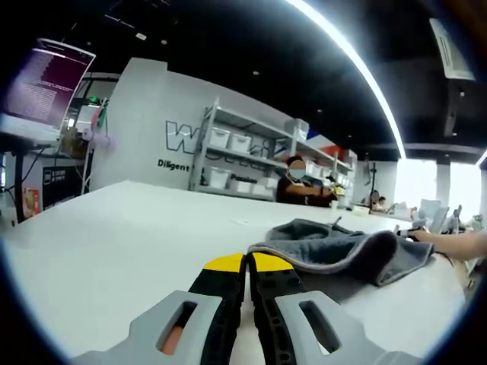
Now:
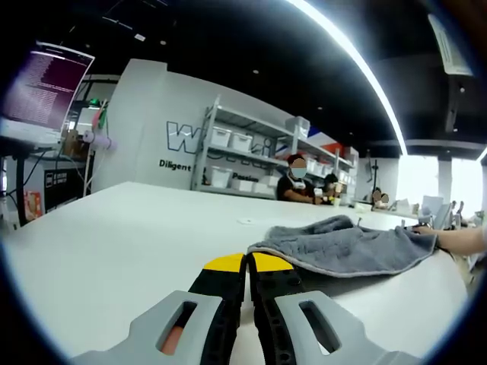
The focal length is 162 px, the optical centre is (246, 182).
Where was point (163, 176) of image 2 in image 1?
[161, 176]
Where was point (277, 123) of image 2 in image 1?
[276, 125]
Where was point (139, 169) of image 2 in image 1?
[137, 169]
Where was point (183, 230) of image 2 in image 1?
[181, 231]
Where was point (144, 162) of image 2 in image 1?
[142, 161]
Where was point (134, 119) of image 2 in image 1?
[133, 118]
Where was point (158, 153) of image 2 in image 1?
[157, 152]
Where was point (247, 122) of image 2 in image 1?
[246, 124]
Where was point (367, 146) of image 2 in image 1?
[366, 149]
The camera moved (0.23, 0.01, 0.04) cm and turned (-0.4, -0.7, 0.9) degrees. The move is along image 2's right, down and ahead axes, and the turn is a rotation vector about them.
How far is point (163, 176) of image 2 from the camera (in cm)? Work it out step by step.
Same point in image 1: (161, 176)
Lens distortion: too large to triangulate
Depth by eye ≈ 235.5 cm
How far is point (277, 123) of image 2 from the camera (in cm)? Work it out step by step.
Same point in image 1: (276, 125)
Lens distortion: small
Without the rotation = (276, 125) rotated by (0.4, 0.7, -0.9) degrees = (277, 123)
Parallax in x = 277 - 277 = 0 px, too small to triangulate
Depth by eye ≈ 333.5 cm
